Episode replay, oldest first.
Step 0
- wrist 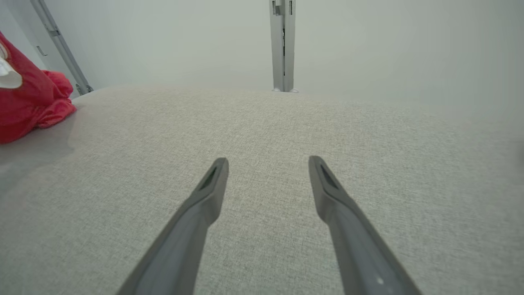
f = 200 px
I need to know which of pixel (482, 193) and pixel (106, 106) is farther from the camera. Pixel (106, 106).
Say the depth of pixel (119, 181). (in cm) 22.3cm.
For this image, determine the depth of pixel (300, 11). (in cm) 58.0cm.
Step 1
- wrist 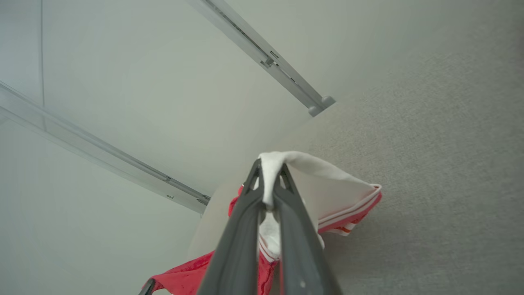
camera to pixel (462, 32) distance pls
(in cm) 30.3cm.
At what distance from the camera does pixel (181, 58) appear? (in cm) 76.6cm.
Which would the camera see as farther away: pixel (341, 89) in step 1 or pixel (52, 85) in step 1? Pixel (52, 85) in step 1.
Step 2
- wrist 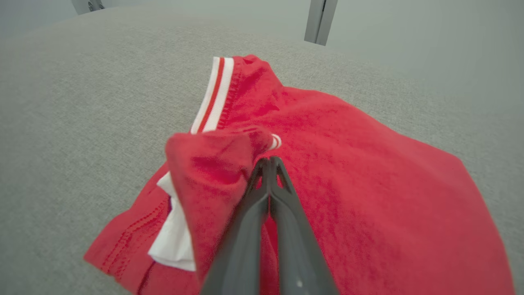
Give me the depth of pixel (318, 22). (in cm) 60.8cm.
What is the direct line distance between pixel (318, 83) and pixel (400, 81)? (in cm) 12.1cm.
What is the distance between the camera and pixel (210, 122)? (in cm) 14.7cm.
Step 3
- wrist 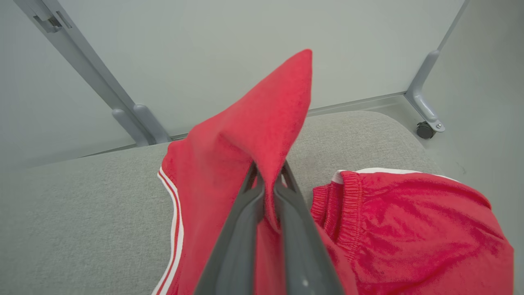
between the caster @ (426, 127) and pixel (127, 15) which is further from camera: The caster @ (426, 127).
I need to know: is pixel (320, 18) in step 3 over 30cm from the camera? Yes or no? Yes.
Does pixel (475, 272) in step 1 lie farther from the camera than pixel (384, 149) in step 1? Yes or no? No.
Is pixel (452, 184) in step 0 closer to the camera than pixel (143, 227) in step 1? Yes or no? Yes.
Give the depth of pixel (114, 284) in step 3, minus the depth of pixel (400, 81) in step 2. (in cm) -5.1cm.
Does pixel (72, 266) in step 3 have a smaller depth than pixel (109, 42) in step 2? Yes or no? Yes.
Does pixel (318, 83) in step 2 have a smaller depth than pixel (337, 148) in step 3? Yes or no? Yes.
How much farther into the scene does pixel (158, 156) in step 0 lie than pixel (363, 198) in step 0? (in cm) 6.9cm.
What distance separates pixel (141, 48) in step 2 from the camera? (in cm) 27.7cm.
